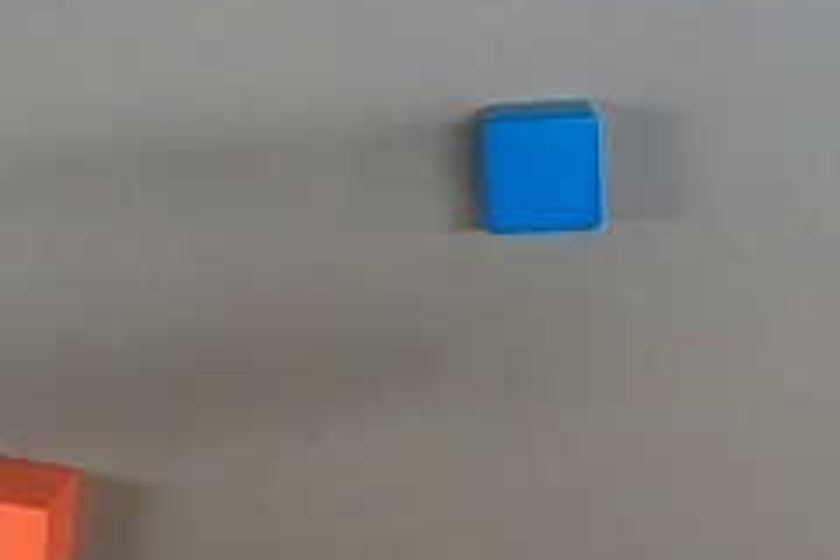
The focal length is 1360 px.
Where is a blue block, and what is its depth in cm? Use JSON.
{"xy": [544, 145], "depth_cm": 57.1}
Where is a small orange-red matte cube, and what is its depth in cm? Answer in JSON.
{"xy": [8, 516], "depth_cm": 62.1}
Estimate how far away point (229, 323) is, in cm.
64.5
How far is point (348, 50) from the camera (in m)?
0.61
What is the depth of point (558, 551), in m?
0.67
